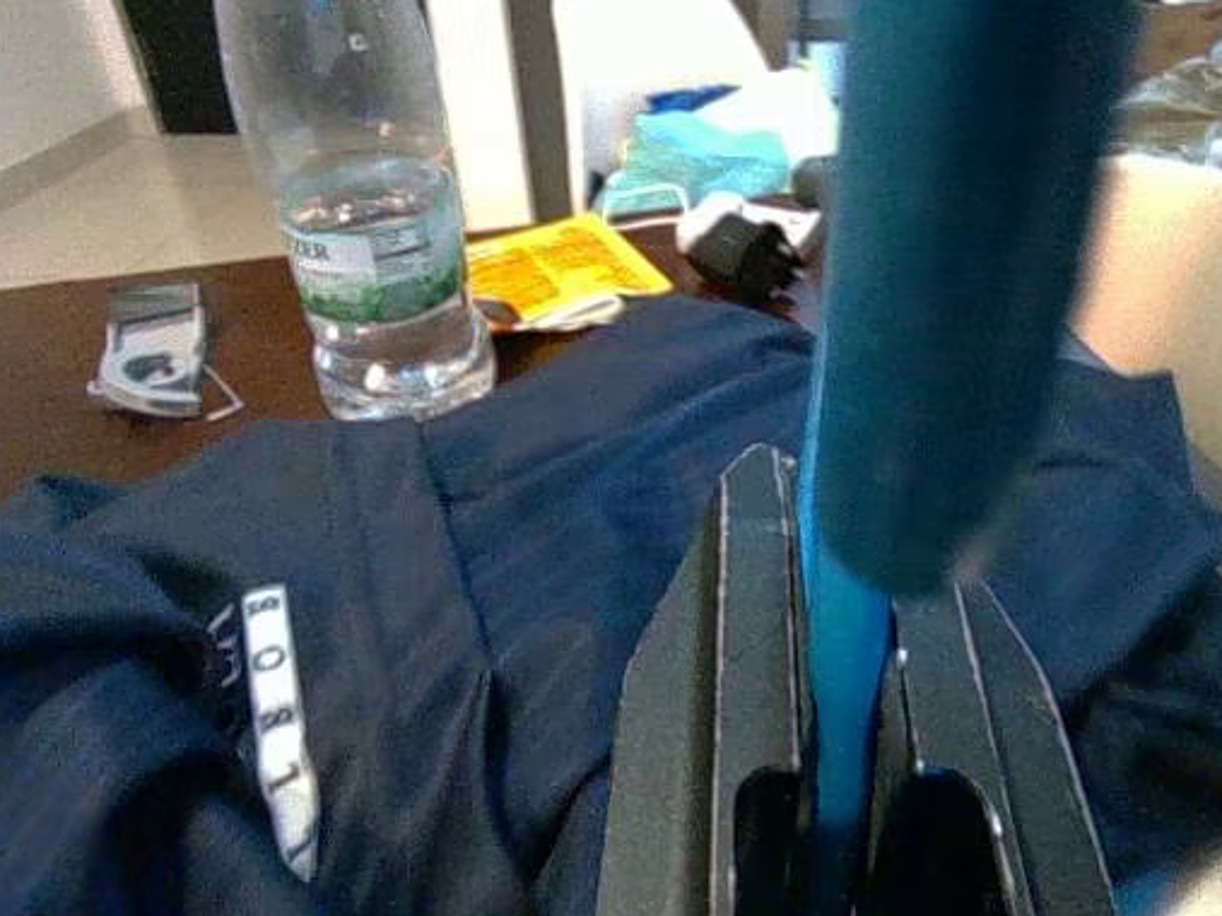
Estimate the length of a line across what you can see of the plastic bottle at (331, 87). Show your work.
True span: about 6.7 cm
Edges: (232, 107), (435, 67)
Apparent span = sqrt((435 - 232)^2 + (107 - 67)^2) = 207 px
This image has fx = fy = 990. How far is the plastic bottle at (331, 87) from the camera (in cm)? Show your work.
Distance = focal length * true span / apparent span = 990 * 6.7 / 207 = 32.0 cm
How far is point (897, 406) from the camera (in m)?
0.051
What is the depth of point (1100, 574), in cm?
24.1
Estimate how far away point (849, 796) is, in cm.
7.2
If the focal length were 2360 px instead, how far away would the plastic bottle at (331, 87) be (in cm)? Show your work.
Distance = focal length * true span / apparent span = 2360 * 6.7 / 207 = 76.4 cm
